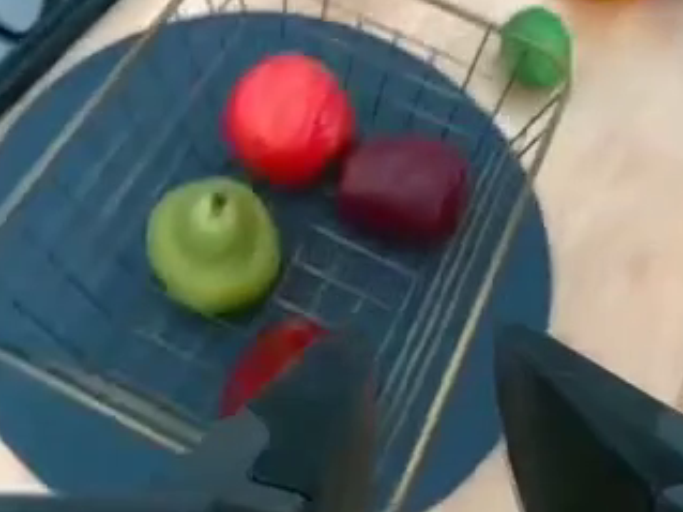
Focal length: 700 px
<question>Splitting the photo down the middle, which half would be safe to throw away if the green pear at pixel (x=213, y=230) is needed, right or left?</question>
<answer>Right</answer>
<question>If someone blew on the green pear from the side facing the middle of the photo, which way would it drift in the image, left or right?</question>
<answer>Left</answer>
